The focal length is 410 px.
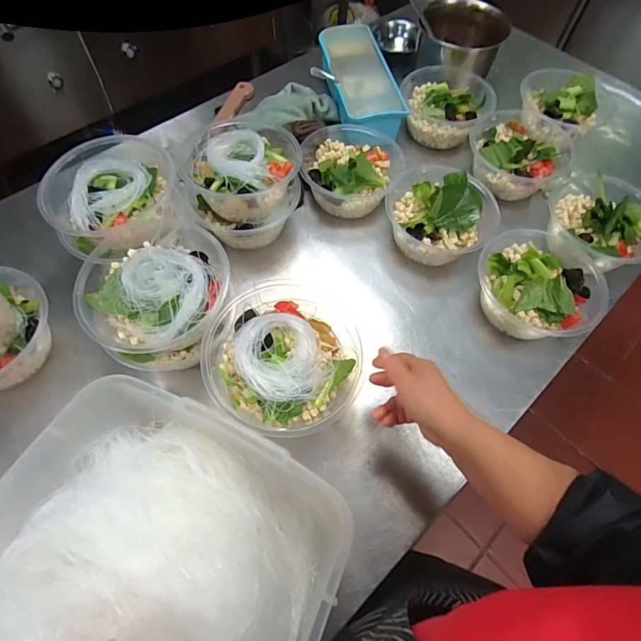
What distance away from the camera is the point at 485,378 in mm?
552

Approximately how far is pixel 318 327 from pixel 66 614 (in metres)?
0.33

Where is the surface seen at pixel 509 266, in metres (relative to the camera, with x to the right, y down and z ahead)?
(0.263, -0.075, 0.570)

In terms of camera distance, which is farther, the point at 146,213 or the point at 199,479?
the point at 146,213

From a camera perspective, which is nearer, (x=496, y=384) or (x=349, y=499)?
(x=349, y=499)

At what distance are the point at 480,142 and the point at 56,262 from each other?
2.309 feet

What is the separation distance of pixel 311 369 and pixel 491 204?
15.55 inches

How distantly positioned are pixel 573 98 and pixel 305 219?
0.54 meters

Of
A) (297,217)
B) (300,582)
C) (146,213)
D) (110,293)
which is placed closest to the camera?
(300,582)

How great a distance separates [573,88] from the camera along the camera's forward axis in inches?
29.74

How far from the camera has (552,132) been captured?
2.424 ft

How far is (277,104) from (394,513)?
2.250ft

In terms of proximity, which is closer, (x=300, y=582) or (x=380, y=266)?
(x=300, y=582)

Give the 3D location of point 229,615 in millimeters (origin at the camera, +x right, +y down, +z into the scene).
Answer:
(-69, 225, 311)

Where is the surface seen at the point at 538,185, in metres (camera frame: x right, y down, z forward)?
(0.364, -0.225, 0.683)

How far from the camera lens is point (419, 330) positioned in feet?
1.91

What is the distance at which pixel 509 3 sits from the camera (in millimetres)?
1660

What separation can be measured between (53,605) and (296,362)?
0.873 ft

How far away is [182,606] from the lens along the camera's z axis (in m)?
0.30

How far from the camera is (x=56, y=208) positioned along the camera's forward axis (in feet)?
1.70

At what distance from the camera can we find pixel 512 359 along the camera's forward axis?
57.0 cm

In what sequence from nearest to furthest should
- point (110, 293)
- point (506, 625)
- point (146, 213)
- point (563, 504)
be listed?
1. point (506, 625)
2. point (563, 504)
3. point (110, 293)
4. point (146, 213)

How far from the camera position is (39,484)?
1.242ft
